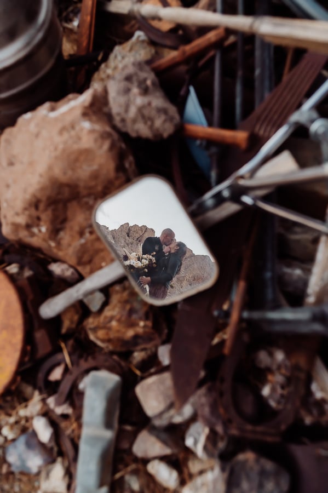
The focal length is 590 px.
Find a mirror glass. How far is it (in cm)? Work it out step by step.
Location: (156, 241)
Endpoints: (119, 190), (193, 293)
Size in the image = sqrt((193 - 119)**2 + (293 - 190)**2) = 127 px
Real size ~ 14.1 cm
Depth = focal length * real size / size in the image = 590 * 14.1 / 127 = 65.5 cm
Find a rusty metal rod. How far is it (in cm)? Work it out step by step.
Location: (240, 294)
Endpoints: (226, 355), (256, 221)
Size in the image = sqrt((256 - 226)**2 + (355 - 221)**2) = 137 px
Real size ~ 17.1 cm
Depth = focal length * real size / size in the image = 590 * 17.1 / 137 = 73.6 cm
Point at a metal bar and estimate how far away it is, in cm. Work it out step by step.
Location: (81, 289)
Endpoints: (40, 314), (122, 266)
Size in the image = sqrt((122 - 40)**2 + (314 - 266)**2) = 95 px
Real size ~ 13.3 cm
Depth = focal length * real size / size in the image = 590 * 13.3 / 95 = 82.6 cm
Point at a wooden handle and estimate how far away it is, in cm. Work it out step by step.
Location: (189, 50)
Endpoints: (153, 69), (225, 31)
Size in the image = sqrt((225 - 153)**2 + (69 - 31)**2) = 81 px
Real size ~ 10.8 cm
Depth = focal length * real size / size in the image = 590 * 10.8 / 81 = 78.7 cm
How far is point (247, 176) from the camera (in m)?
0.674
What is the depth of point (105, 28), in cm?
93.0
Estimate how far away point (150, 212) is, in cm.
63.0
